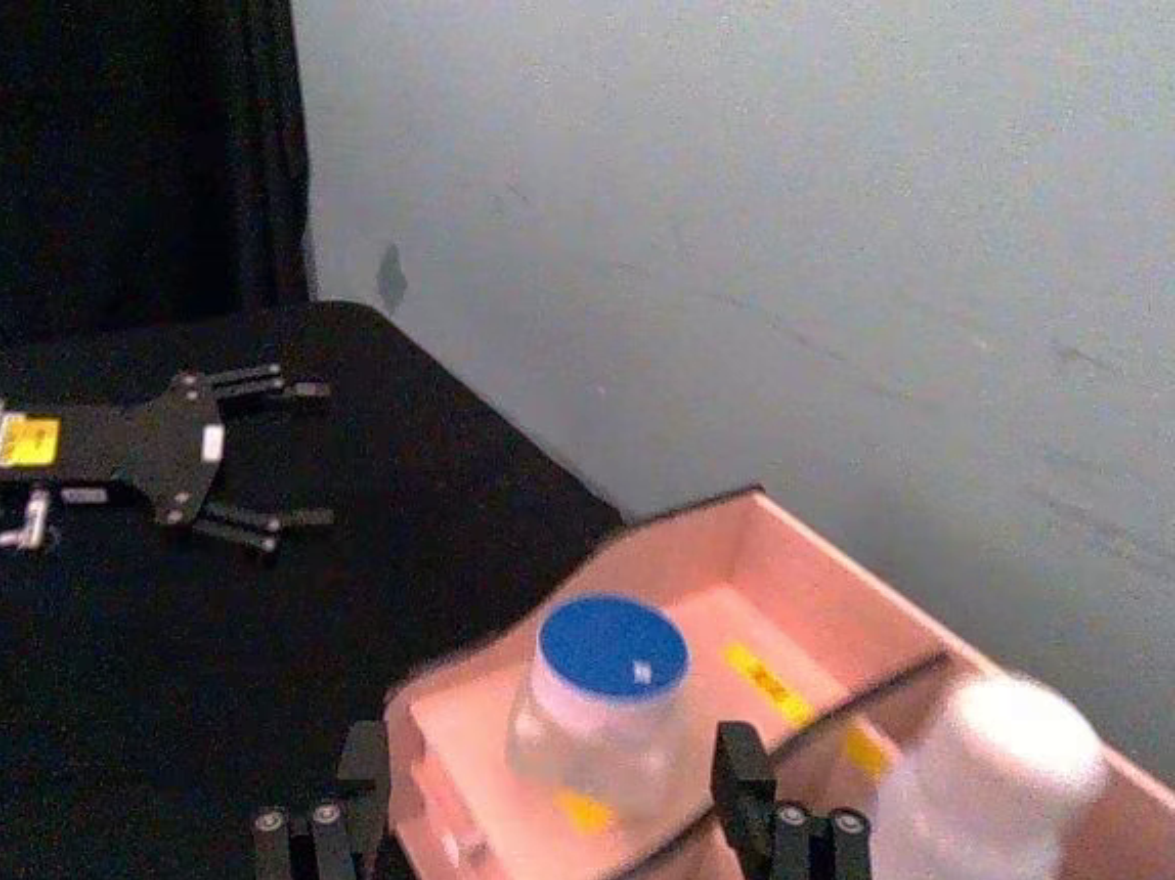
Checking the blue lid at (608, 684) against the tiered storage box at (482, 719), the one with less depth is the blue lid.
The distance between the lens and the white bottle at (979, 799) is 19.4 cm.
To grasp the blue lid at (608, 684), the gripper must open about 4.8 cm.
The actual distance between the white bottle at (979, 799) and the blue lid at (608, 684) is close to 10.2 cm.
